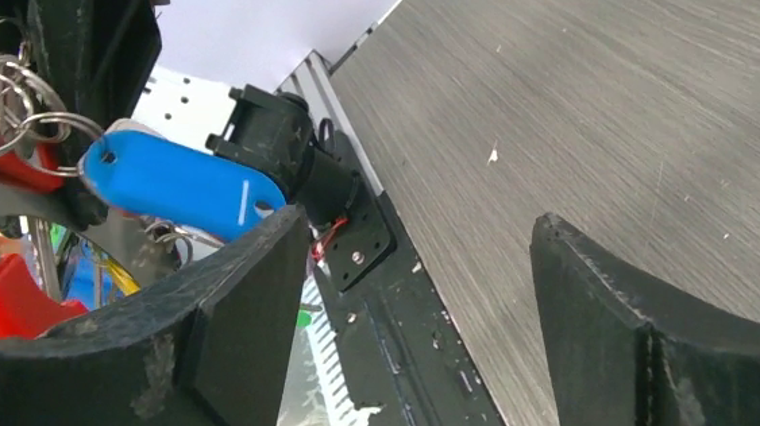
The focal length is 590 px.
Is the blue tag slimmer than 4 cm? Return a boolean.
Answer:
true
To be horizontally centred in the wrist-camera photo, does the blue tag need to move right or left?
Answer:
right
